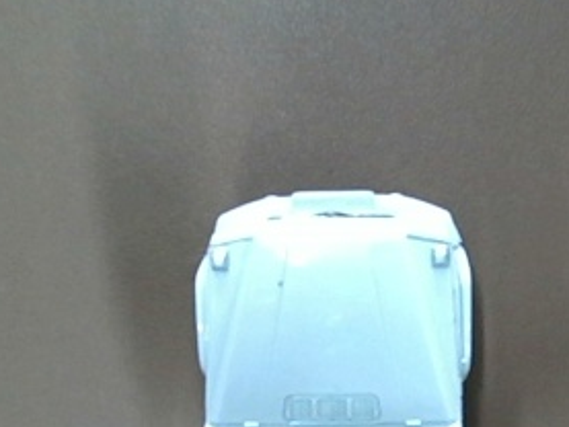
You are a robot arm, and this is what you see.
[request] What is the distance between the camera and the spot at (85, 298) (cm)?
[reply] 17.4 cm
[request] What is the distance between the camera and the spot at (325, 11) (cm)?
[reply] 16.3 cm
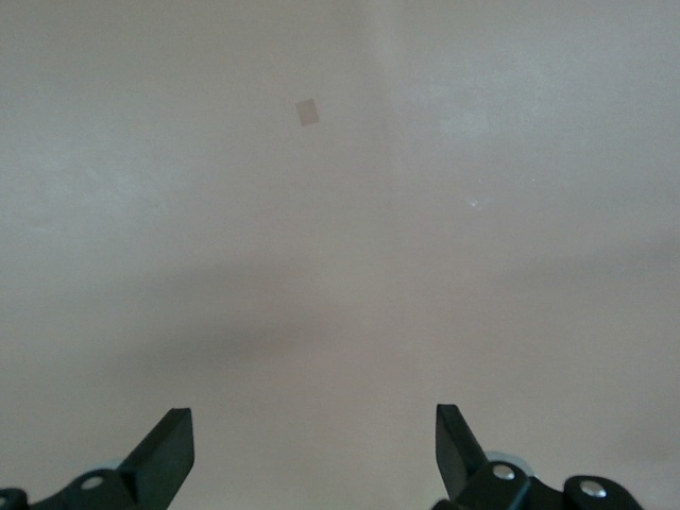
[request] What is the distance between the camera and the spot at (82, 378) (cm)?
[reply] 60.0 cm
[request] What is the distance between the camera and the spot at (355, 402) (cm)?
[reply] 60.2 cm
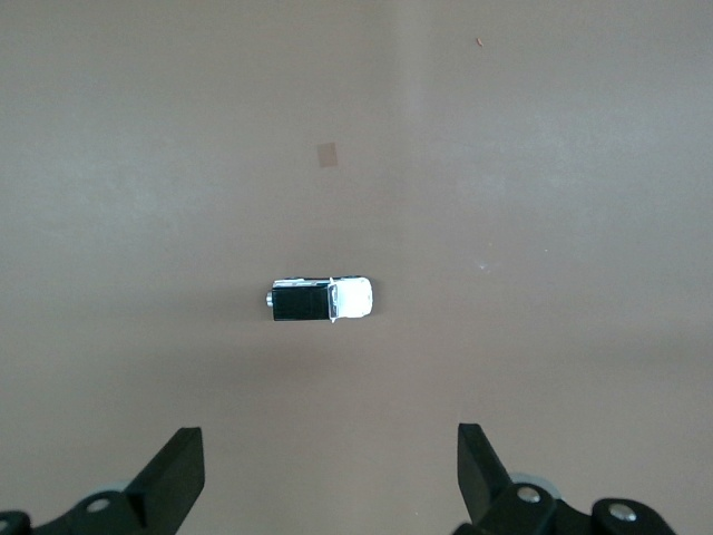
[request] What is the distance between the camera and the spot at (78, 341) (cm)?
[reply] 61.1 cm
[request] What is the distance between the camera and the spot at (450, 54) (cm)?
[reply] 52.4 cm
